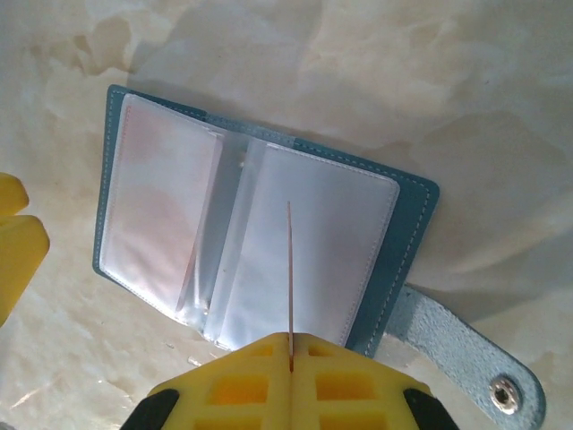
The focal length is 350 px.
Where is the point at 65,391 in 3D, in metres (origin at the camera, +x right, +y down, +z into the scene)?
(-0.149, 0.117, 0.235)

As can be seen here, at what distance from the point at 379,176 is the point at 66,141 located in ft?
0.576

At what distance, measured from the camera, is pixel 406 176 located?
0.416ft

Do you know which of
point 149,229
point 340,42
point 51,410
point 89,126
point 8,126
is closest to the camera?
point 340,42

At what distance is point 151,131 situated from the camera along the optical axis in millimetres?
156

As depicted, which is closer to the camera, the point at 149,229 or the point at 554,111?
the point at 554,111

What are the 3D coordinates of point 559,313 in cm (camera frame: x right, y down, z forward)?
(9.2, 3.2, 11.7)

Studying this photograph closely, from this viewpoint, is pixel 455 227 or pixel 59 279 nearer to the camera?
pixel 455 227

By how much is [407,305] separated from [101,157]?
170mm

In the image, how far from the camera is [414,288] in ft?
0.444

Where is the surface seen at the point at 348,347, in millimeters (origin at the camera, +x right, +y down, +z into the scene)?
(25, 53, 144)

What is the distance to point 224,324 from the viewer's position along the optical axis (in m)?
0.161

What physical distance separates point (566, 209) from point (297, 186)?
9.1 cm

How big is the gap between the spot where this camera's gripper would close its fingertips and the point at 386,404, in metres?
0.038

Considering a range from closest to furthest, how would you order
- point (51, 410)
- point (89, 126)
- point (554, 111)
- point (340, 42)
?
point (554, 111) → point (340, 42) → point (89, 126) → point (51, 410)

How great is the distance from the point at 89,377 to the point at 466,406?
0.711ft

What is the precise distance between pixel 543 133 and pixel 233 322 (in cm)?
13.8

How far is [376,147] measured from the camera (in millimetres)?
133

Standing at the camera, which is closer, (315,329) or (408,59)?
(408,59)

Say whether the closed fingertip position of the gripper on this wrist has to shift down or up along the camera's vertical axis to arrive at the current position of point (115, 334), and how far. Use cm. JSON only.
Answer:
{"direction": "down", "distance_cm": 3.3}

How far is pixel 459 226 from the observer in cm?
12.5

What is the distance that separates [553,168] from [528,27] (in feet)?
0.148

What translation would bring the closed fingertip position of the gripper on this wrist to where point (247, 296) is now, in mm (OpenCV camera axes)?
(-18, -1, 61)

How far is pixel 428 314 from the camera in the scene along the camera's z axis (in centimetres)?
13.4

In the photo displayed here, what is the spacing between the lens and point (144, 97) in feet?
0.560

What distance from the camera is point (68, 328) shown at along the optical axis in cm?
22.3

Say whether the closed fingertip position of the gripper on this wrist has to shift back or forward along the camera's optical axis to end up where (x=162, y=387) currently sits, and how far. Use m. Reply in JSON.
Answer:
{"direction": "back", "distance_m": 0.029}
